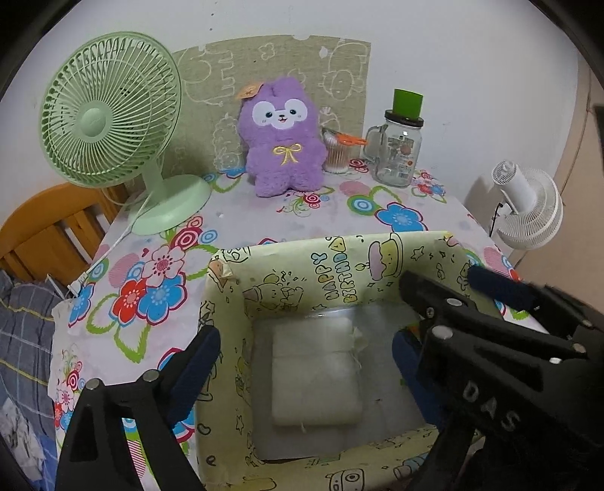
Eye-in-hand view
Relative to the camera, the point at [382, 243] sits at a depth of 16.7 cm.
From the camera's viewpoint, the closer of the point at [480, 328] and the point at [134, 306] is the point at [480, 328].
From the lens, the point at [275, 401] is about 14.7 cm away.
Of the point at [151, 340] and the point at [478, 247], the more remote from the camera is the point at [478, 247].
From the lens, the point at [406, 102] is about 28.9 cm away.
